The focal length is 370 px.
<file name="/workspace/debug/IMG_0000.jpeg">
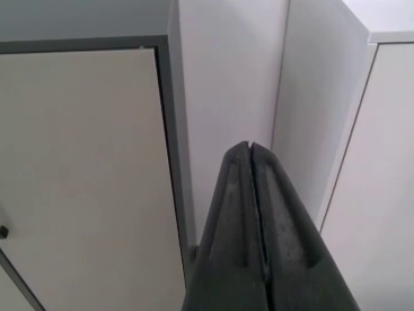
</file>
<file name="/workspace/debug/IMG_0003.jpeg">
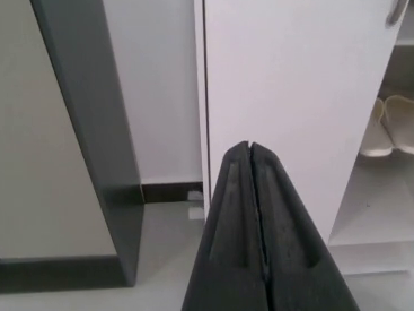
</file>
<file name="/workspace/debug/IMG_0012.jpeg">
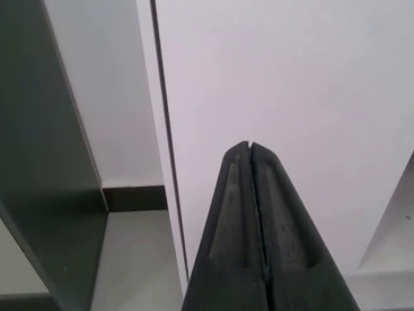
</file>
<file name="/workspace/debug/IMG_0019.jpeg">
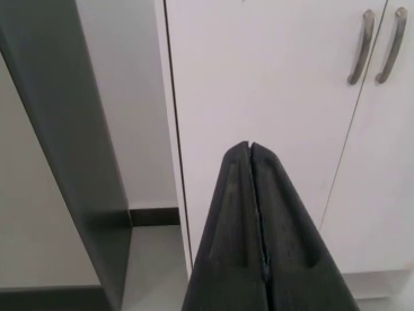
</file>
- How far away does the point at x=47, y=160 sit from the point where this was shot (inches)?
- 21.0in
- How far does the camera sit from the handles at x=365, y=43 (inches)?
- 16.7in
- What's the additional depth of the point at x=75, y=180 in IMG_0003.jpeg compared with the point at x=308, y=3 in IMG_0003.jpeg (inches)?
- 6.9in
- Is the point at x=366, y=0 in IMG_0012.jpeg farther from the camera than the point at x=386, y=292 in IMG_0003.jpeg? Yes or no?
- no
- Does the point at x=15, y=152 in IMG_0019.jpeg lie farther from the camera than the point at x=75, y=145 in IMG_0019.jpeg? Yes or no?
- no
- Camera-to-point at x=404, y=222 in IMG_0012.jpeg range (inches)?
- 23.3in
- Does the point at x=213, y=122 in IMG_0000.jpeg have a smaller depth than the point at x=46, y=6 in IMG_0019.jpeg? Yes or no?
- no
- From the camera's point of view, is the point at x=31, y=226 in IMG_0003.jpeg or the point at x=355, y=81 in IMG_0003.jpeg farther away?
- the point at x=31, y=226 in IMG_0003.jpeg
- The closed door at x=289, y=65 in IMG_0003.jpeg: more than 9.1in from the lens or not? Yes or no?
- yes
